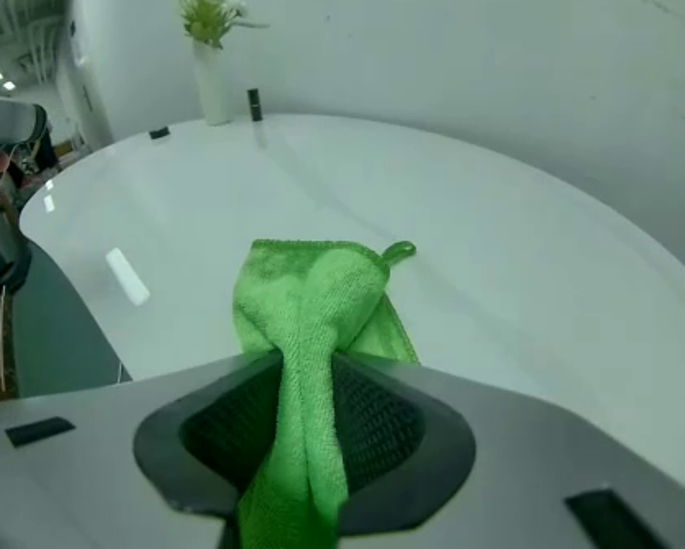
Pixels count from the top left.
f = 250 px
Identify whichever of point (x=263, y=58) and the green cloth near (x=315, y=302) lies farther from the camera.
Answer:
point (x=263, y=58)
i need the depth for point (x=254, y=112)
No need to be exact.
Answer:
454 mm
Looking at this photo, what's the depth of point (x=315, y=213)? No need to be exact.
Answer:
223 mm
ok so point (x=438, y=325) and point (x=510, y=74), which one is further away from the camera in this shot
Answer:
point (x=510, y=74)
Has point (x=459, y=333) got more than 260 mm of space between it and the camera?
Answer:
no
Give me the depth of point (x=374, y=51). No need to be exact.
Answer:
361 mm
